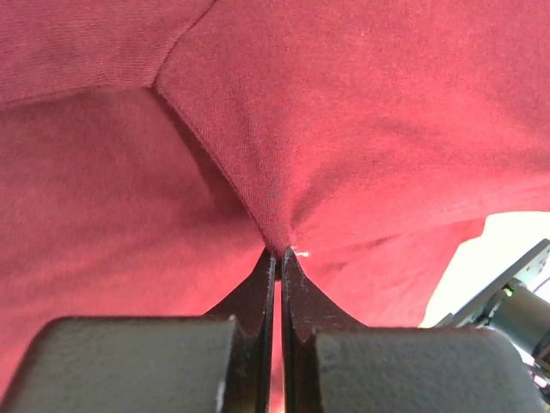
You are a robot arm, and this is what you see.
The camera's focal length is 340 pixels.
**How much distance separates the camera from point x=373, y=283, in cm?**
About 24 cm

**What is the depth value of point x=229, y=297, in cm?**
About 9 cm

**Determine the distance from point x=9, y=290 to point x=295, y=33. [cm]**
About 14 cm

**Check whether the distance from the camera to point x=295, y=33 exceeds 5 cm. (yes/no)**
Yes

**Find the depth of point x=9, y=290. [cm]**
About 12 cm

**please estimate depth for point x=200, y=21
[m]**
About 0.11 m

